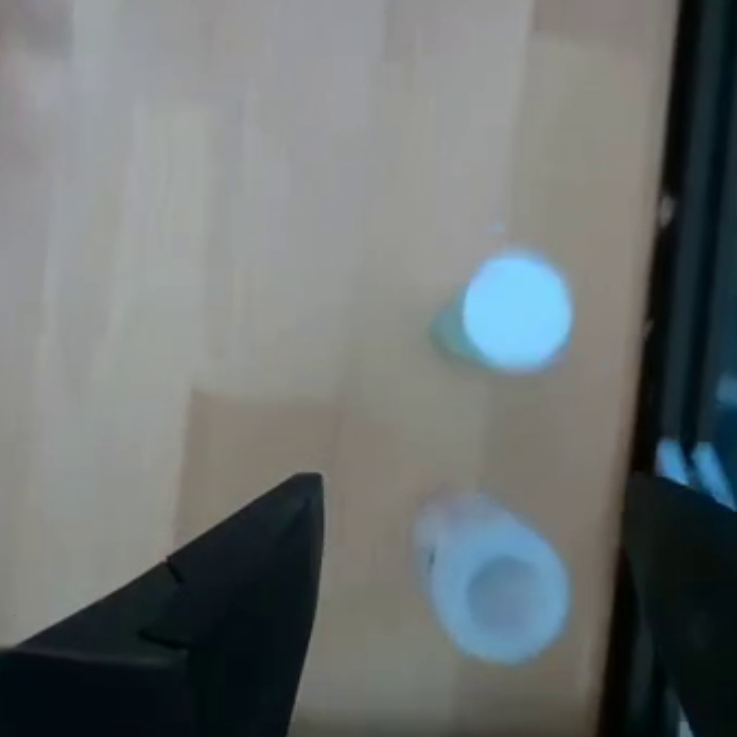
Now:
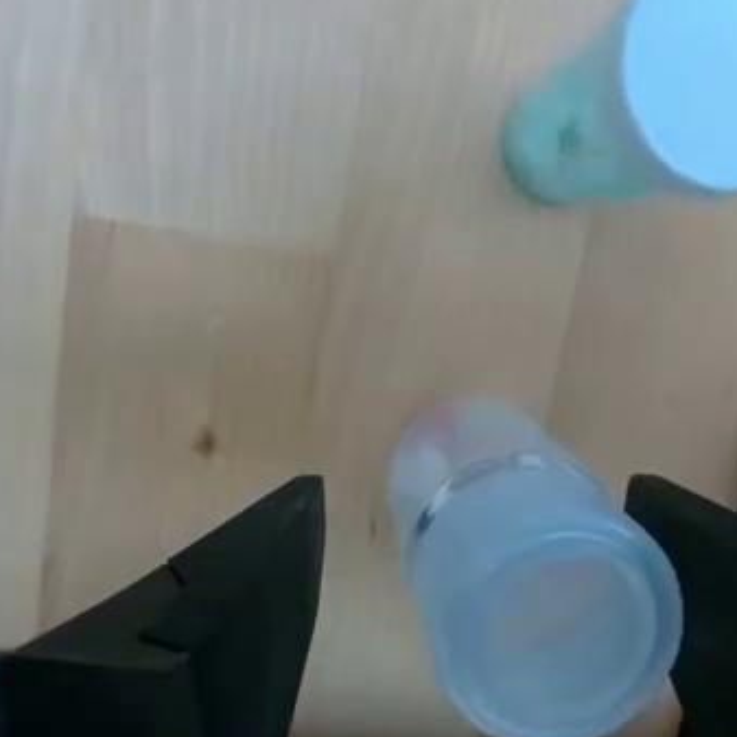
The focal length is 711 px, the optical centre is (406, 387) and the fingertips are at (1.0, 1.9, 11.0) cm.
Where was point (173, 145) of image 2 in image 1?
[247, 343]
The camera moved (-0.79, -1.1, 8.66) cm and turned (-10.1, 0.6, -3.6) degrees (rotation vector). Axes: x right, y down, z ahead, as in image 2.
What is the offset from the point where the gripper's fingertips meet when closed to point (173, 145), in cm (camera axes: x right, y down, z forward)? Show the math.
Same point in image 1: (247, 343)
Lens distortion: small
Without the rotation = (247, 343) rotated by (10.1, -0.6, 3.6) degrees = (242, 204)
Disparity in x = 242 - 173 = 69 px
Pixels from centre = 242 - 406 = -164 px
Depth = (focal length * move right - pixels from centre * move ahead) / disparity = (711 * (-0.79) - (-164) * 8.66) / 69 = (-561.69 - (-1420.24)) / 69 = 858.55 / 69 = 12.4 cm
Right of the camera = (x - centre x) * depth / focal length = (173 - 406) * 12.4 / 711 = -4.1 cm
Down from the camera = (y - centre y) * depth / focal length = (145 - 387) * 12.4 / 711 = -4.2 cm
From the fingertips = (right, down, depth) - fingertips = (-4.1, -4.2, 12.4) - (1.0, 1.9, 11.0) = (-5.1, -6.1, 1.4) cm
If I closed now, would that point be between the fingertips? no
